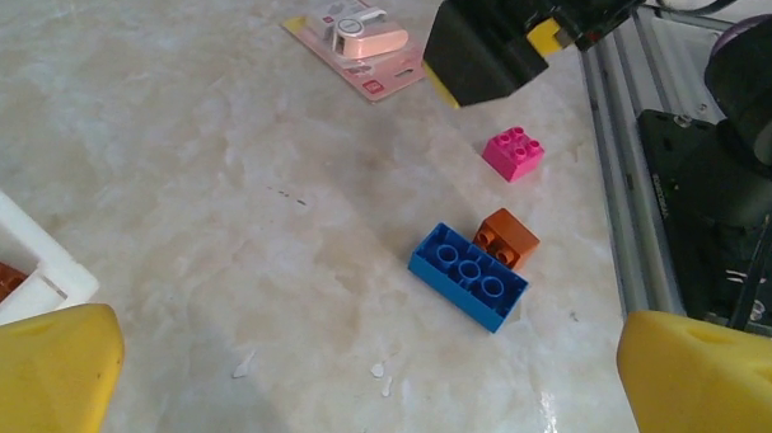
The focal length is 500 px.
**Is the pink brick at pixel x=514, y=154 more or less of a hazard to an arm working on the left side of the view than to one on the right?**
less

**To centre the orange lego at pixel x=503, y=236, which direction would be counterproductive to pan, right or left?**
left

**If you covered the half of the photo that doesn't show the pink brick at pixel x=514, y=154, which half would stay visible, left or right?**
right

